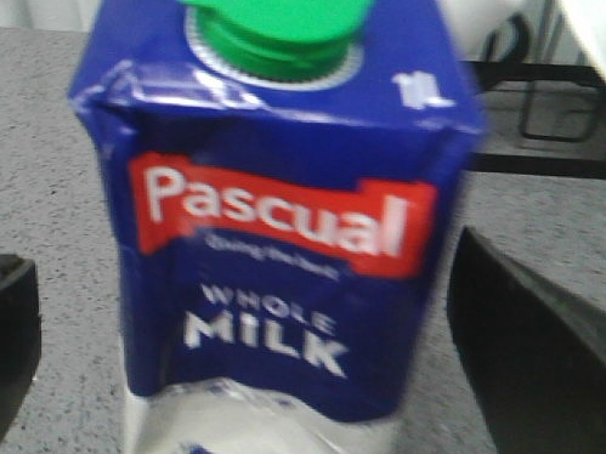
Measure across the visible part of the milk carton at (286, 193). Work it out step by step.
True size ≈ 6.4 cm
Edges: (106, 193), (456, 193)
Apparent size = 456 - 106 = 350 px
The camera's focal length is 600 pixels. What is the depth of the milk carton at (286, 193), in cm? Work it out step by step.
Depth = focal length · true size / apparent size = 600 · 6.4 / 350 = 11.0 cm
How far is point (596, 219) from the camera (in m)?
0.368
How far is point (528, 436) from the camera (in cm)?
8.7
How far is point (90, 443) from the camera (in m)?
0.252
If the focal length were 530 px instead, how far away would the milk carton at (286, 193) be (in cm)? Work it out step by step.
Depth = focal length · true size / apparent size = 530 · 6.4 / 350 = 9.7 cm
